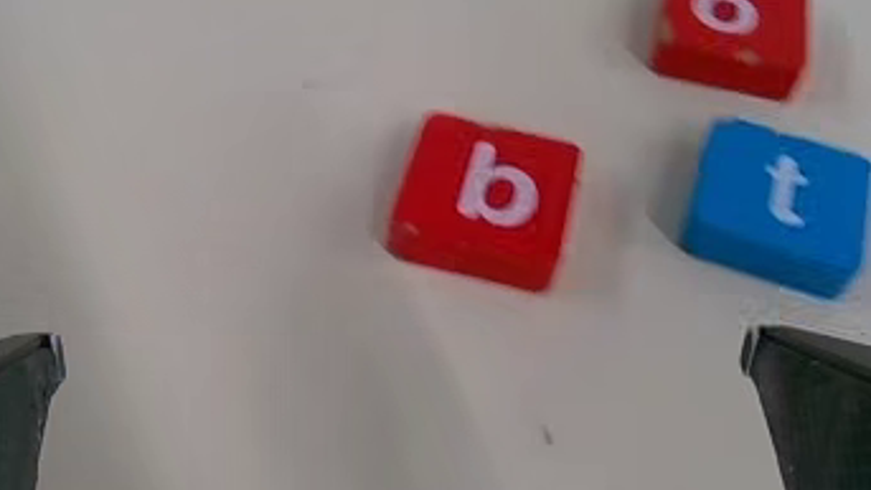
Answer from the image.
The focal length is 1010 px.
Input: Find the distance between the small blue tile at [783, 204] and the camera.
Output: Roughly 18.6 cm from the viewpoint.
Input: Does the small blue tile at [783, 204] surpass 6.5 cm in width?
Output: no
